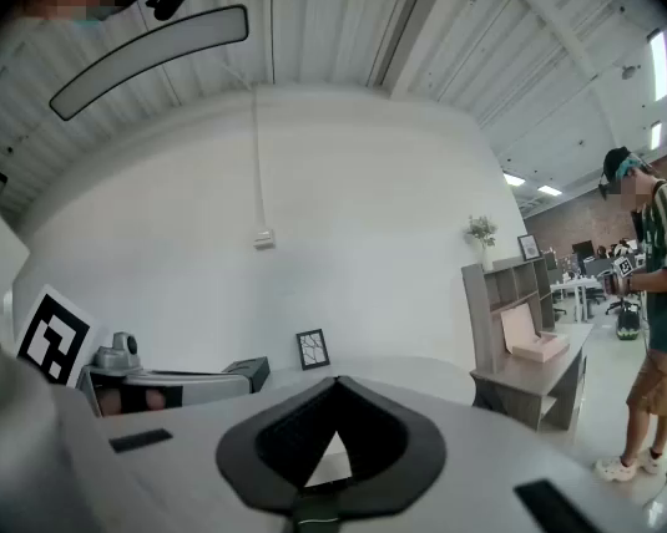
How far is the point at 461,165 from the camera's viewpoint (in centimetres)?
114.4

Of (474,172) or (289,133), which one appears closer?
(289,133)

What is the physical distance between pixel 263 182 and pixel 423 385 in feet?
3.379

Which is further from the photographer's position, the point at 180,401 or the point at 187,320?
the point at 187,320

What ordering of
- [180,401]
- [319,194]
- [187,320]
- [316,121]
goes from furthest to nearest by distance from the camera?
1. [316,121]
2. [319,194]
3. [187,320]
4. [180,401]

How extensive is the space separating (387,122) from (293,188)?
85.6 centimetres

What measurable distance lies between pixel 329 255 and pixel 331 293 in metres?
0.167

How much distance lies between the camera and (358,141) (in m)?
1.023

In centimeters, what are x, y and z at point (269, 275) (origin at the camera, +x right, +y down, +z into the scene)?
(-27.1, 3.8, 78.0)

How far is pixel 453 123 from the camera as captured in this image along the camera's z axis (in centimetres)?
127.5

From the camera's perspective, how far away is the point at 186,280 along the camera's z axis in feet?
2.350

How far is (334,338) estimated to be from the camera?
2.502 feet

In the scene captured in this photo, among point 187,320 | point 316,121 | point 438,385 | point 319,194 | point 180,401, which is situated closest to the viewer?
point 180,401

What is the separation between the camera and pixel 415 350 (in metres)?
0.801

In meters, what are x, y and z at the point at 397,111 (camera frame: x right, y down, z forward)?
(0.466, -1.172, 1.169)

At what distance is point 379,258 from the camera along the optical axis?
87.4 centimetres

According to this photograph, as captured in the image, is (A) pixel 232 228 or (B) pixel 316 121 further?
(B) pixel 316 121

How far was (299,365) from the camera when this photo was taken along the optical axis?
0.714 metres

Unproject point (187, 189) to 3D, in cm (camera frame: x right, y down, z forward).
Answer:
(-74.8, -40.7, 80.7)

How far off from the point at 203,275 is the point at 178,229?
0.921 feet

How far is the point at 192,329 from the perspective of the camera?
67.7 centimetres

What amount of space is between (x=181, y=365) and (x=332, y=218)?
0.964 metres

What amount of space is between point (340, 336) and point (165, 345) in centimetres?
80.3
